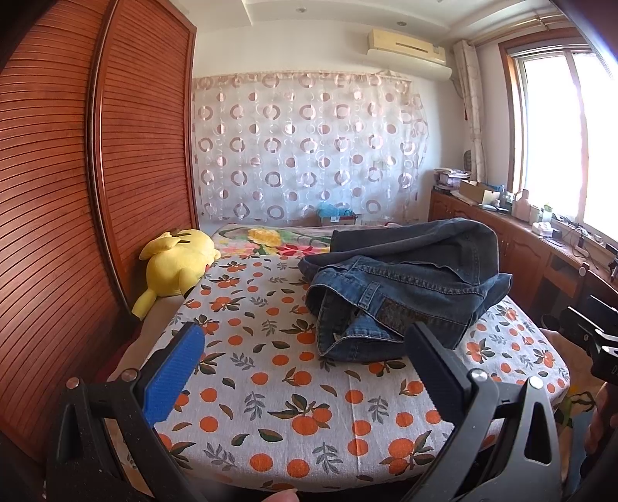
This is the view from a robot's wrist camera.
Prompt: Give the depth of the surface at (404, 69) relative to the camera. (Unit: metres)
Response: Its depth is about 1.611 metres.

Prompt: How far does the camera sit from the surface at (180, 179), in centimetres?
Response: Close to 109.4 centimetres.

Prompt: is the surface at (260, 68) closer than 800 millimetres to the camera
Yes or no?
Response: No

